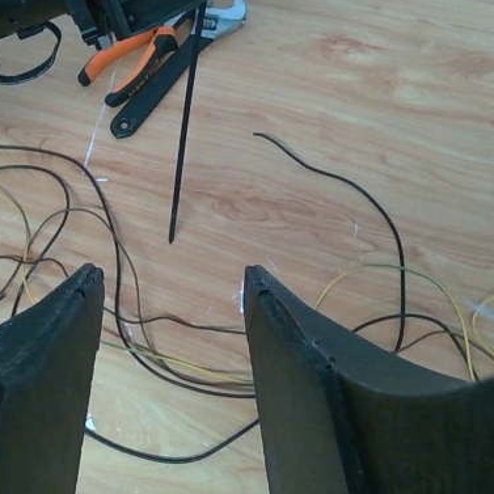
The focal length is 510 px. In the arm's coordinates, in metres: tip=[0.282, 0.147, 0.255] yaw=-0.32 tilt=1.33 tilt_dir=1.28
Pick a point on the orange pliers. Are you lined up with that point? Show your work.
Orange pliers: pixel (160, 41)
Going straight down, the gripper lands at: (203, 384)
Gap right in the image ≈ -0.032 m
Gap up in the image ≈ 0.300 m
Image right, in the arm's axes = (cos(yaw), sin(yaw)) = (cos(-0.32), sin(-0.32)) = (0.949, -0.315)
Image up, in the arm's axes = (-sin(yaw), cos(yaw)) = (0.315, 0.949)
Move = gap right · image right + gap up · image up = -0.032 · (0.949, -0.315) + 0.300 · (0.315, 0.949) = (0.064, 0.295) m
Target = tip + move = (0.282, 0.147) + (0.064, 0.295) = (0.346, 0.442) m
Distance to move = √(0.064² + 0.295²) = 0.302 m
Lined up (within 0.02 m)? 0.302 ≥ 0.02, so no
